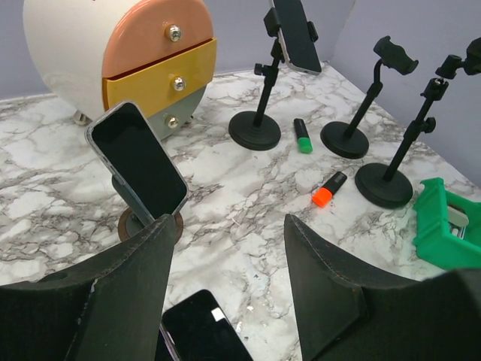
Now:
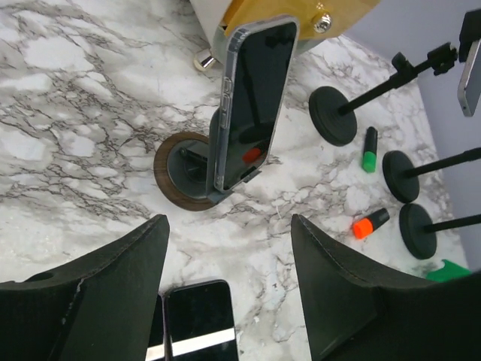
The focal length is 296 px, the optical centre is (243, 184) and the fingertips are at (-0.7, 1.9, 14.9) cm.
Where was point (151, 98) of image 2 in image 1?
[101, 196]
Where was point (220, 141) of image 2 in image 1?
[130, 194]
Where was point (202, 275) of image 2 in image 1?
[187, 294]
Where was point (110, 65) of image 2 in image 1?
[65, 190]
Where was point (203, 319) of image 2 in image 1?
[197, 324]
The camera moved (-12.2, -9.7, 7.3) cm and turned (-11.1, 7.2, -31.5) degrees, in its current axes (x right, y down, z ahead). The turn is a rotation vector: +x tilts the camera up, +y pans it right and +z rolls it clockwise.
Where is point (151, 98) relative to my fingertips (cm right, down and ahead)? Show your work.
Same point in image 1: (101, 196)
Lens distortion: small
Without the rotation = (101, 196) rotated by (11.1, -7.2, 31.5) degrees = (80, 44)
Parallax in x = 80 − 151 = -71 px
Pixels from centre = 80 − 243 = -163 px
Depth = (focal length × move right − pixels from centre × move ahead) / parallax = (296 × (-12.2) − (-163) × 7.3) / (-71) = (-3611.2 − (-1189.9)) / (-71) = -2421.3 / (-71) = 34.1 cm
Right of the camera = (x − centre x) × depth / focal length = (151 − 243) × 34.1 / 296 = -10.6 cm
Down from the camera = (y − centre y) × depth / focal length = (98 − 184) × 34.1 / 296 = -9.9 cm
Offset = (right, down, depth) − fingertips = (-10.6, -9.9, 34.1) − (-0.7, 1.9, 14.9) = (-9.9, -11.8, 19.2) cm
Would the fingertips close on that exact spot? no
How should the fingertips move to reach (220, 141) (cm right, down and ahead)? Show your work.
Same point in image 1: (130, 194)
Lens distortion: small
Without the rotation = (130, 194) rotated by (11.1, -7.2, 31.5) degrees = (111, 61)
Parallax in x = 111 − 220 = -109 px
Pixels from centre = 111 − 243 = -132 px
Depth = (focal length × move right − pixels from centre × move ahead) / parallax = (296 × (-12.2) − (-132) × 7.3) / (-109) = (-3611.2 − (-963.6)) / (-109) = -2647.6 / (-109) = 24.3 cm
Right of the camera = (x − centre x) × depth / focal length = (220 − 243) × 24.3 / 296 = -1.9 cm
Down from the camera = (y − centre y) × depth / focal length = (141 − 184) × 24.3 / 296 = -3.5 cm
Offset = (right, down, depth) − fingertips = (-1.9, -3.5, 24.3) − (-0.7, 1.9, 14.9) = (-1.2, -5.4, 9.4) cm
Would the fingertips close on that exact spot? no
